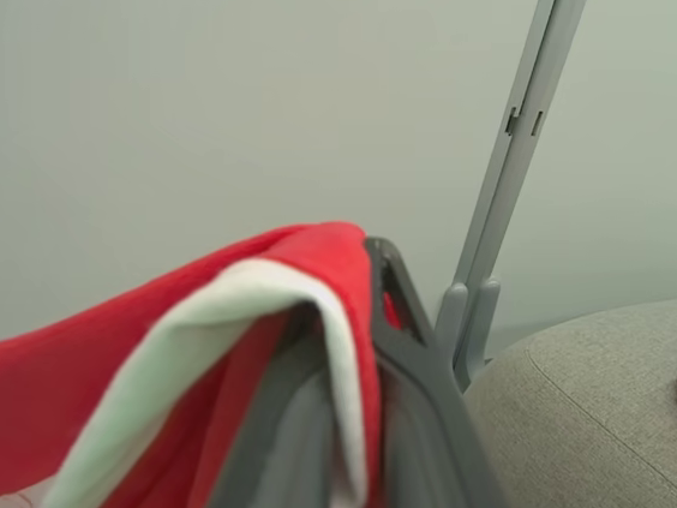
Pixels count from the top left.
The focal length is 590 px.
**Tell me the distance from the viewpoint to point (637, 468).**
about 44.5 cm

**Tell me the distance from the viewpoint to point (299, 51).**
about 56.1 cm

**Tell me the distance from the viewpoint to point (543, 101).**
about 76.3 cm

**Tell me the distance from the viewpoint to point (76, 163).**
about 50.8 cm

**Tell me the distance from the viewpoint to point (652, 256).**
about 109.2 cm

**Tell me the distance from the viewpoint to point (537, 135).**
about 78.6 cm

